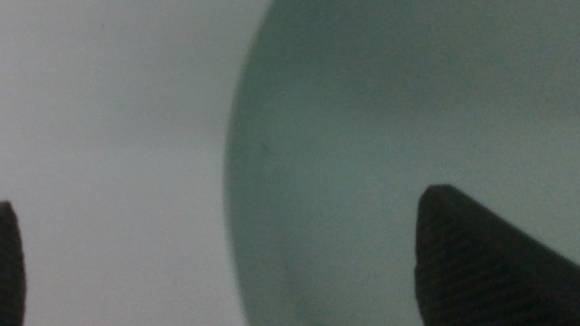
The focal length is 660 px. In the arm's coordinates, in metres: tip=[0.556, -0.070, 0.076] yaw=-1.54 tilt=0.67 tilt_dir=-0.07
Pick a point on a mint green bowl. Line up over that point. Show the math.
Mint green bowl: at (468, 46)
Where the gripper would land: (213, 246)
Gap right in the picture ≈ 0.070 m
Gap up in the picture ≈ 0.050 m
Picture right, in the arm's axes = (cos(yaw), sin(yaw)) = (cos(-1.54), sin(-1.54)) = (0.031, -1.000)
Picture up, in the arm's axes = (-sin(yaw), cos(yaw)) = (1.000, 0.031)
Move = gap right * picture right + gap up * picture up = 0.070 * (0.031, -1.000) + 0.050 * (1.000, 0.031) = (0.052, -0.068) m
Goal = tip + move = (0.556, -0.070) + (0.052, -0.068) = (0.608, -0.138) m
Distance to move = sqrt(0.052^2 + (-0.068)^2) = 0.086 m
Lined up before moving (within 0.02 m)? 0.086 >= 0.02, so no
